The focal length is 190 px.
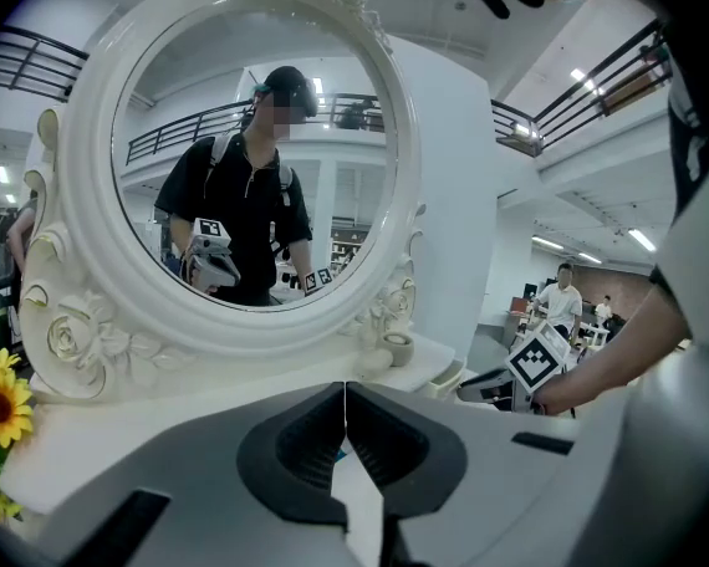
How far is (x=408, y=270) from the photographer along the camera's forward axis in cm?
41.5

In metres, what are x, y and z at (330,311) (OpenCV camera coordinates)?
(-0.036, 0.042, 0.278)

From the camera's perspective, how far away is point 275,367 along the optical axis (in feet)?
0.786

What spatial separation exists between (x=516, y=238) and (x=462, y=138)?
3912 millimetres

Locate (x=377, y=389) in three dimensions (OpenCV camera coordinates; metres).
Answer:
(0.013, 0.057, 0.092)

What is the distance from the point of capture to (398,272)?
0.393m

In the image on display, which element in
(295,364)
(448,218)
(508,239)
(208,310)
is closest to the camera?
(208,310)

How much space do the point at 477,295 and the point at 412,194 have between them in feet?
1.859

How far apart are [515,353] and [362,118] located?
10.669ft

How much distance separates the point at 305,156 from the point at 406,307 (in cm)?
283.0

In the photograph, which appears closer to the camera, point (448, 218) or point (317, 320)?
point (317, 320)

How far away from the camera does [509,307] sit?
3369 mm

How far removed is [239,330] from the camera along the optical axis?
19.0cm

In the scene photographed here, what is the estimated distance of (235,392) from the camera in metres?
0.193

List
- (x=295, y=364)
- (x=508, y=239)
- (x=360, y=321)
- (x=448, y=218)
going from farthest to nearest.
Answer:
(x=508, y=239) → (x=448, y=218) → (x=360, y=321) → (x=295, y=364)

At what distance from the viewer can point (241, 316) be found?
0.657ft

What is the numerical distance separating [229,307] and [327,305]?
138 millimetres

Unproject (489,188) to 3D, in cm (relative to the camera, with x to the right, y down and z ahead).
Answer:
(55.6, -39.5, 64.5)

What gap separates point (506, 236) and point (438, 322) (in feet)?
12.678

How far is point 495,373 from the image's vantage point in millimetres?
262

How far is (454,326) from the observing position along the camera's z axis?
28.44 inches

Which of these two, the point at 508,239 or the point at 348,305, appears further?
the point at 508,239

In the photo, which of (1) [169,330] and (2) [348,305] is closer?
(1) [169,330]
